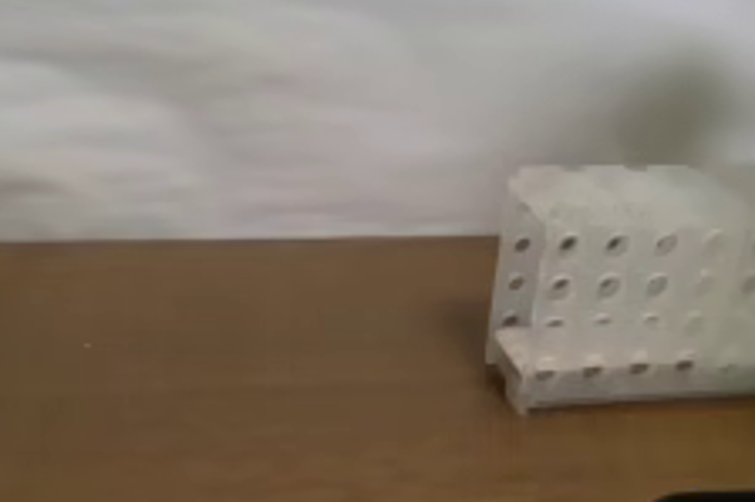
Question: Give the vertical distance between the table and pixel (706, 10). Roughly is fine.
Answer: 5 inches

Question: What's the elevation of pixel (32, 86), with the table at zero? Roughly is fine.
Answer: 3 inches

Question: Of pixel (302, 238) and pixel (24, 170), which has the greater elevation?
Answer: pixel (24, 170)

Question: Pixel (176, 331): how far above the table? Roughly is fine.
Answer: 0 inches

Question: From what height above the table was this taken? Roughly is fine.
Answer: 10 inches

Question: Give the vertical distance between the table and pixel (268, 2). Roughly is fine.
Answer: 5 inches

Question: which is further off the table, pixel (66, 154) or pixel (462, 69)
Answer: pixel (462, 69)

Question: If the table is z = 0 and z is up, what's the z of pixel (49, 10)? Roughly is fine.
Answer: 5 inches

